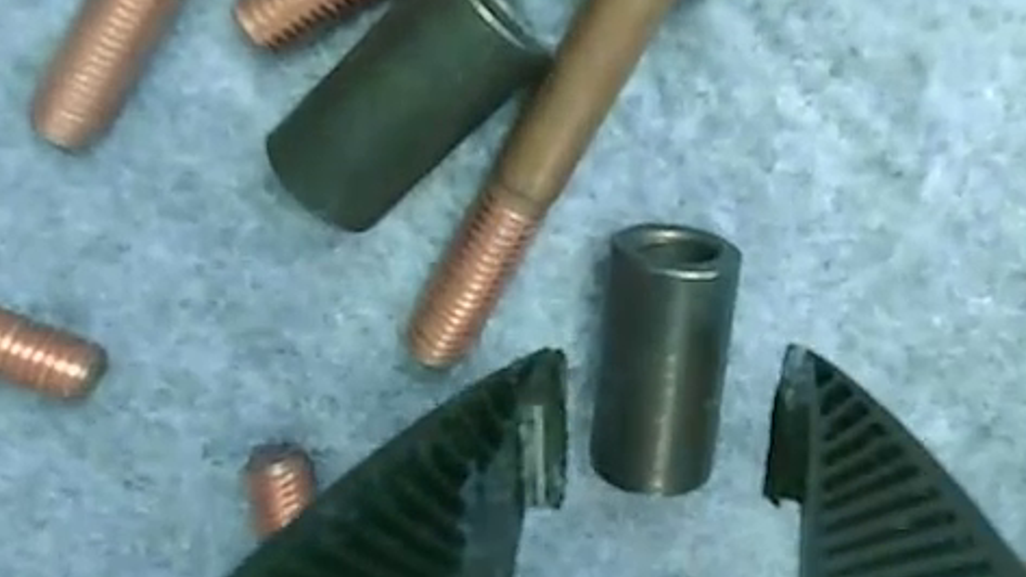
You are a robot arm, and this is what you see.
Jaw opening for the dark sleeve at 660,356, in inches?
0.7 in

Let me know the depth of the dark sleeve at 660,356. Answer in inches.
5.1 in

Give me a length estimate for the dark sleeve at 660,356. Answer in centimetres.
3.7 cm

